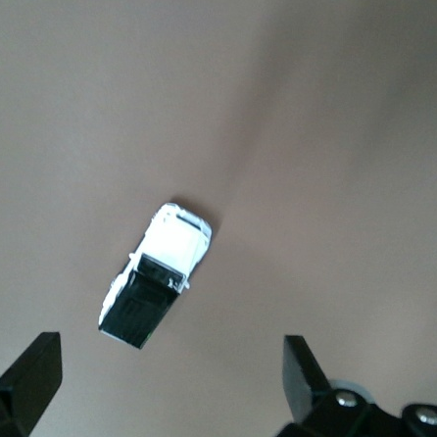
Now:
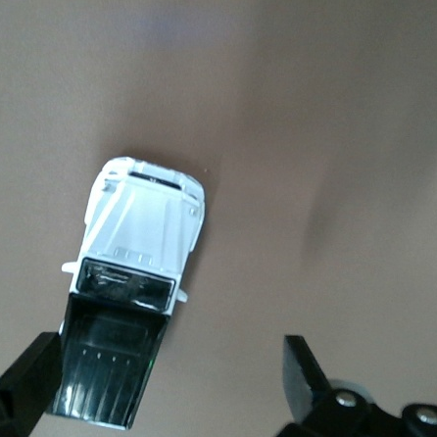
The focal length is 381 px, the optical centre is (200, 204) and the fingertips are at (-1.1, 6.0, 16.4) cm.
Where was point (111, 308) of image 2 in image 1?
[151, 282]
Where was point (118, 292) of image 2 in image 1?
[156, 275]
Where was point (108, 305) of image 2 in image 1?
[150, 280]
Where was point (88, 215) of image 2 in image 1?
[148, 231]
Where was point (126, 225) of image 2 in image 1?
[168, 242]
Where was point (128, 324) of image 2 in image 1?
[158, 292]
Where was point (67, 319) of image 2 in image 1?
[130, 282]
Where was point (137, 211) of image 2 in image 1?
[175, 236]
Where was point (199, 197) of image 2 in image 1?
[208, 235]
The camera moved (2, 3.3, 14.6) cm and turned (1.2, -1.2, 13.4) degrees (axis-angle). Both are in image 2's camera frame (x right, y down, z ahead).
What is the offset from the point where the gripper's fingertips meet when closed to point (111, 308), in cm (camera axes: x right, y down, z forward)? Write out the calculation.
Match in image 1: (151, 282)
Lens distortion: small
Corrected for the turn = (151, 282) rotated by (-1.2, 1.2, -13.4) degrees = (179, 298)
Shift in x = 179 − 111 = 68 px
Pixels from centre = 179 − 200 = -21 px
Depth = (focal length × move right − pixels from centre × move ahead) ÷ shift = (381 × 2 − (-21) × 14.6) ÷ 68 = (762 − (-306.6)) ÷ 68 = 1068.6 ÷ 68 = 15.7 cm
Right of the camera = (x − centre x) × depth ÷ focal length = (111 − 200) × 15.7 ÷ 381 = -3.7 cm
Down from the camera = (y − centre y) × depth ÷ focal length = (308 − 204) × 15.7 ÷ 381 = 4.3 cm
Offset = (right, down, depth) − fingertips = (-3.7, 4.3, 15.7) − (-1.1, 6.0, 16.4) = (-2.6, -1.7, -0.7) cm
Would closing now pinch that exact spot? maybe
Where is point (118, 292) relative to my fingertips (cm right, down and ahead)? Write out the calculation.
Match in image 1: (156, 275)
Lens distortion: small
Corrected for the turn = (156, 275) rotated by (-1.2, 1.2, -13.4) degrees = (182, 290)
Shift in x = 182 − 118 = 64 px
Pixels from centre = 182 − 200 = -18 px
Depth = (focal length × move right − pixels from centre × move ahead) ÷ shift = (381 × 2 − (-18) × 14.6) ÷ 64 = (762 − (-262.8)) ÷ 64 = 1024.8 ÷ 64 = 16.0 cm
Right of the camera = (x − centre x) × depth ÷ focal length = (118 − 200) × 16.0 ÷ 381 = -3.4 cm
Down from the camera = (y − centre y) × depth ÷ focal length = (292 − 204) × 16.0 ÷ 381 = 3.7 cm
Offset = (right, down, depth) − fingertips = (-3.4, 3.7, 16.0) − (-1.1, 6.0, 16.4) = (-2.3, -2.3, -0.4) cm
Would closing now pinch that exact spot? no
